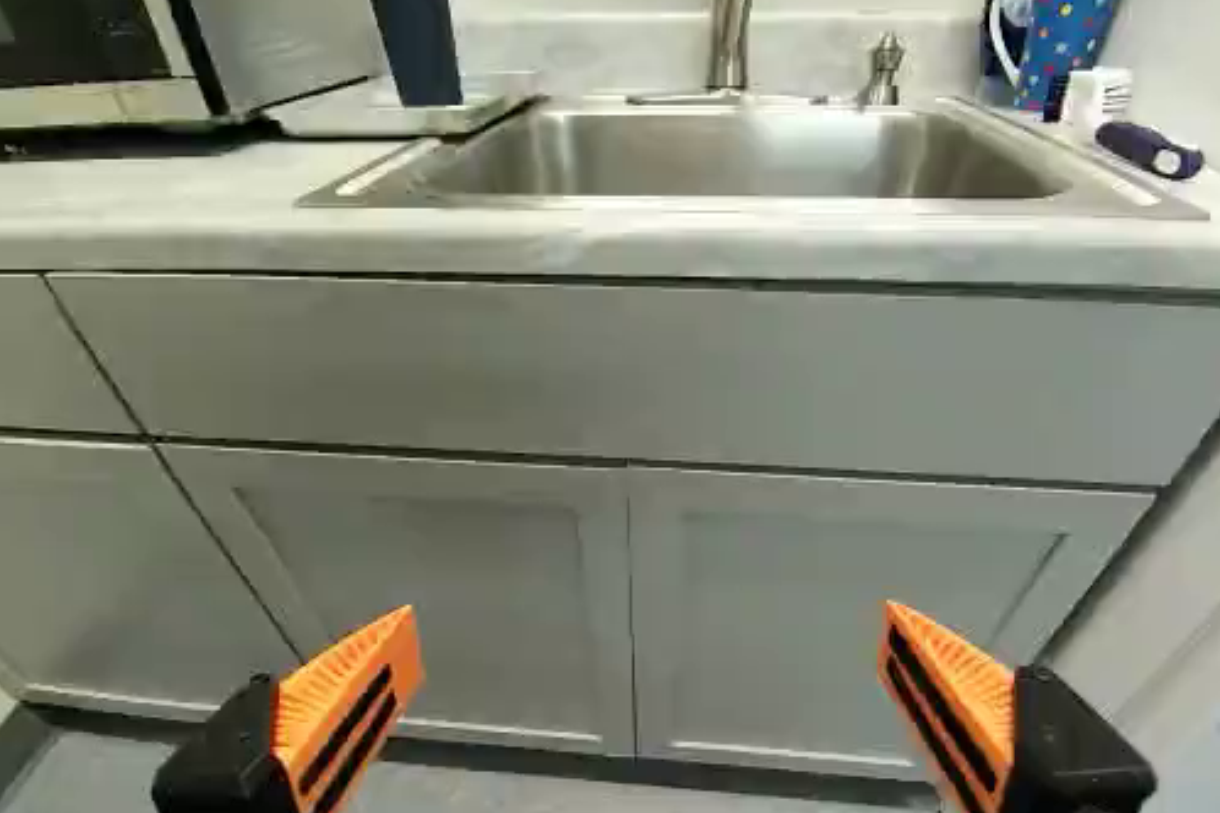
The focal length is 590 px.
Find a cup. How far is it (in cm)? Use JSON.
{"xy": [410, 15], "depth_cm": 60.5}
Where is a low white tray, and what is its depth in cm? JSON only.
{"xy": [329, 118], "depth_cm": 59.5}
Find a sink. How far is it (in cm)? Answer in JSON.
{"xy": [745, 155], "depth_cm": 75.4}
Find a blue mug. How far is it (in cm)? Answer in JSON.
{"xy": [1069, 30], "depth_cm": 61.3}
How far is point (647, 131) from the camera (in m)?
0.749
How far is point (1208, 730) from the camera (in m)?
0.462
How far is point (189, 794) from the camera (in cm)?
10.3
